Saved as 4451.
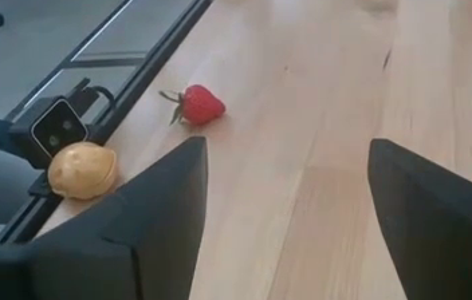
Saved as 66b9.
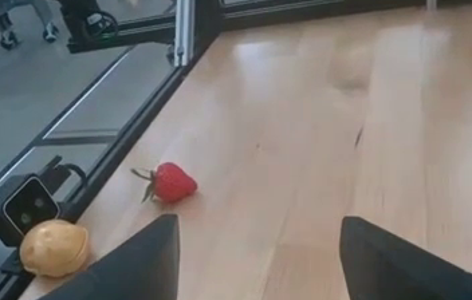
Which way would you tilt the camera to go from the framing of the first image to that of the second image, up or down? up
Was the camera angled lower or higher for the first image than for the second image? lower
